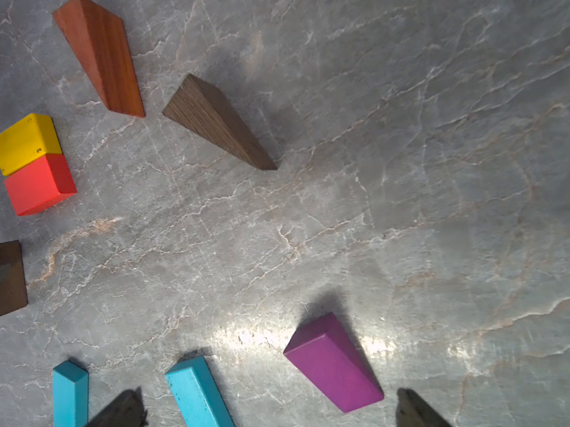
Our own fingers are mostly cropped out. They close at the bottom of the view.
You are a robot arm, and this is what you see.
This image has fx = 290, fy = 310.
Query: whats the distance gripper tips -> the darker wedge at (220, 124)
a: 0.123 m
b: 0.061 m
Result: a
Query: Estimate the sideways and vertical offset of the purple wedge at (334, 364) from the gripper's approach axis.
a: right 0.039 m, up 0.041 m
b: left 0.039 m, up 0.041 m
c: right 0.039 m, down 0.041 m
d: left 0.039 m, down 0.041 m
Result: c
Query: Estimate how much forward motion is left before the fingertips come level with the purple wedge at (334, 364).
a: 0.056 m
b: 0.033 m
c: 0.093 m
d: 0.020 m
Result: a
